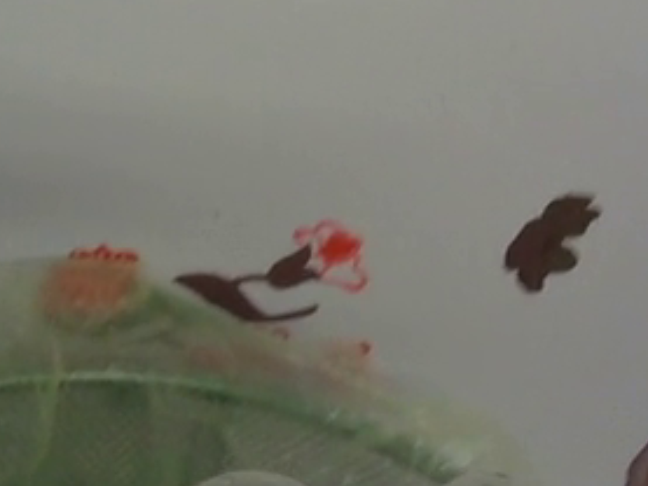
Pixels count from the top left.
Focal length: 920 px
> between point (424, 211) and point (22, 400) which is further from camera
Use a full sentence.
Of point (424, 211) and point (22, 400), the one sitting further away is point (424, 211).
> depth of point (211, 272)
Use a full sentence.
Point (211, 272) sits 0.301 metres from the camera.
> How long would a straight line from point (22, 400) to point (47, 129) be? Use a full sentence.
In the real scene, point (22, 400) and point (47, 129) are separated by 0.077 metres, point to point.
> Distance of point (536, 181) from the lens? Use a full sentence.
The distance between the lens and point (536, 181) is 0.321 metres.
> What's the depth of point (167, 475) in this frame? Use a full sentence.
Looking through the camera, point (167, 475) is about 0.289 metres away.
